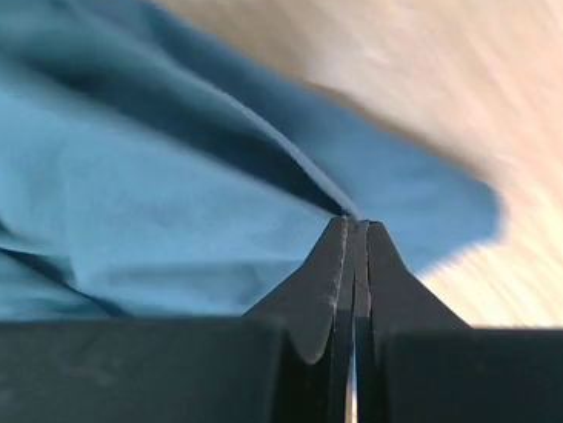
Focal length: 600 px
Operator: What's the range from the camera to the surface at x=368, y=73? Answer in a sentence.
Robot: The surface at x=368, y=73 appears at a camera distance of 29.0cm.
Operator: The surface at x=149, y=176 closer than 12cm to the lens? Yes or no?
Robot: No
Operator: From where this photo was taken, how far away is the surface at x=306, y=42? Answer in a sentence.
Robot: The surface at x=306, y=42 lies at roughly 28.2cm from the camera.
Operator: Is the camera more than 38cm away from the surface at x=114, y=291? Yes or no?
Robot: No
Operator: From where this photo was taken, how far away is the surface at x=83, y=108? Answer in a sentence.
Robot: Measured from the camera, the surface at x=83, y=108 is 25.6cm away.
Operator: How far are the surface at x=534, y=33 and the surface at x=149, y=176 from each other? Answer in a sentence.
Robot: The surface at x=534, y=33 and the surface at x=149, y=176 are 19.8cm apart.
